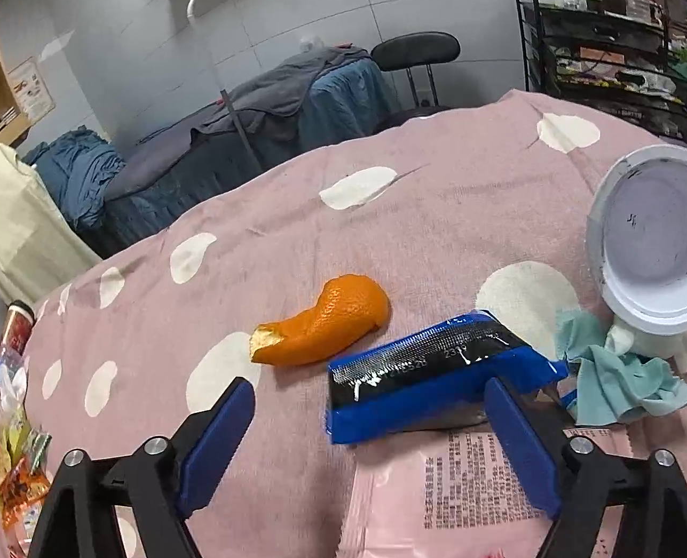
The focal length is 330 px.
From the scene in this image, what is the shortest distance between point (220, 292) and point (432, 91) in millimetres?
1135

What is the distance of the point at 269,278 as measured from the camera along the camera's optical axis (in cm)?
24.9

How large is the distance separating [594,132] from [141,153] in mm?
1771

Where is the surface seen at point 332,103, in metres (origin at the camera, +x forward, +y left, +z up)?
(0.758, 0.036, 0.451)

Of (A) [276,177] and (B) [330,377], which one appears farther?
(A) [276,177]

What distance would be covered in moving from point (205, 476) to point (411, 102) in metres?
1.31

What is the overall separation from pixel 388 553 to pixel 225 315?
0.21 meters

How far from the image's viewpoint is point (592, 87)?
1.368ft

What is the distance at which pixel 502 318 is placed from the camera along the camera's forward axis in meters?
0.16

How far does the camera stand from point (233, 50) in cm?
122.9

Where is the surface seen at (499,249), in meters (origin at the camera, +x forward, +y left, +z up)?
(0.180, -0.093, 0.018)

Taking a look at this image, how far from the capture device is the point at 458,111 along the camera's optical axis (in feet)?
1.00

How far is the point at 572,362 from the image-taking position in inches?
5.19

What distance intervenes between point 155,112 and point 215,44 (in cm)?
73.9

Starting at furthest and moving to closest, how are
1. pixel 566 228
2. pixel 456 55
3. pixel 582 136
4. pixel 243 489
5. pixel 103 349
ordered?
1. pixel 456 55
2. pixel 103 349
3. pixel 582 136
4. pixel 566 228
5. pixel 243 489

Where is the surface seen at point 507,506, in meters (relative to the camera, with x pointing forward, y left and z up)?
(0.086, -0.058, -0.082)

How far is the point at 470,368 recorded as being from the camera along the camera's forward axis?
0.355ft

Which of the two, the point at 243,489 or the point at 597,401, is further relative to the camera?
the point at 243,489

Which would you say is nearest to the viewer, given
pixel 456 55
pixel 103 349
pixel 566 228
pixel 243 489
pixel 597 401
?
pixel 597 401

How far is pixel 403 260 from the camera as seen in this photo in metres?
0.20

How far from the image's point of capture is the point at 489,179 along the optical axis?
0.22 metres

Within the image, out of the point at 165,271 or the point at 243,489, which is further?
the point at 165,271

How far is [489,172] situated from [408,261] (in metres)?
0.10
